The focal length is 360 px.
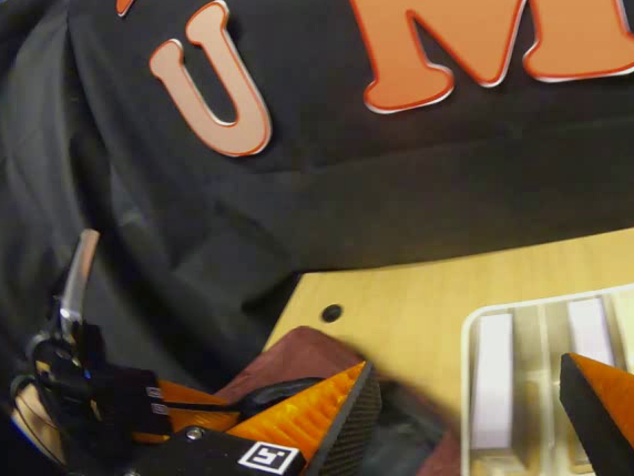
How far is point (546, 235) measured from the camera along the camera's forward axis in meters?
0.551

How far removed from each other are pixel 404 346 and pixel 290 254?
362 mm

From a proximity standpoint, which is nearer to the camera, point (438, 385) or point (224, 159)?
point (438, 385)

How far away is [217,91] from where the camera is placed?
540 mm

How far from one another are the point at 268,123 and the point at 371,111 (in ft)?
0.577

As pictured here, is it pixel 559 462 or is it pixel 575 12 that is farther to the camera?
pixel 559 462

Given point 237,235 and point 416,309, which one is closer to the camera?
point 416,309

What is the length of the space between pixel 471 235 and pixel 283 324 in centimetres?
47.0

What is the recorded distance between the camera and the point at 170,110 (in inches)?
23.97

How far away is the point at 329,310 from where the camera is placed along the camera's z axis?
30.37 inches

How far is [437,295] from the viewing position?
65.0 centimetres

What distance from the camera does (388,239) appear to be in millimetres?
687

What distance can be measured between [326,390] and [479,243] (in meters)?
0.573

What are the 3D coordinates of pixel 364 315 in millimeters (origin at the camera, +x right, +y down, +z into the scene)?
(87, 176, 705)

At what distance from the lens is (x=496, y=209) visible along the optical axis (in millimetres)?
536

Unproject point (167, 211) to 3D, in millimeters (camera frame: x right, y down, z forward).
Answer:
(-354, -58, 782)

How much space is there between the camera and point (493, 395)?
232 mm

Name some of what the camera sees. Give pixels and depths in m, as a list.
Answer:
- bag [296,356]: 0.542 m
